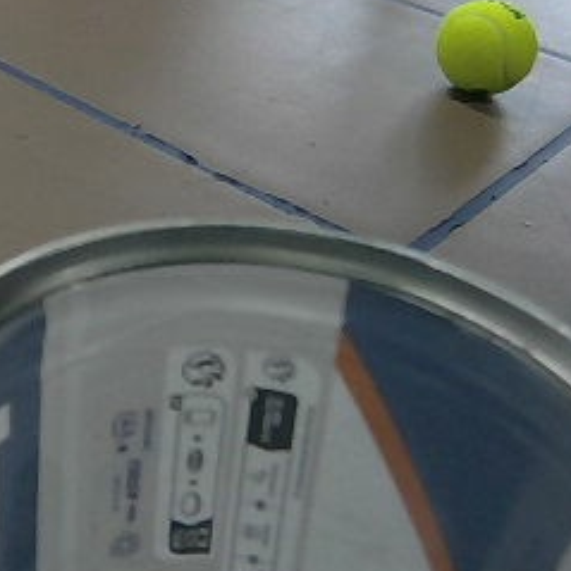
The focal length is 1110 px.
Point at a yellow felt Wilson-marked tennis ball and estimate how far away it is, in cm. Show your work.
Location: (486, 41)
Opposite edges: (438, 45), (536, 45)
Size in the image = 536 - 438 = 98 px
Actual size ~ 6.4 cm
Distance = focal length * actual size / size in the image = 1110 * 6.4 / 98 = 72.5 cm
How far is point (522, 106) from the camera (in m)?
0.775
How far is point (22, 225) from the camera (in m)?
0.540
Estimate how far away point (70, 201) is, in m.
0.568
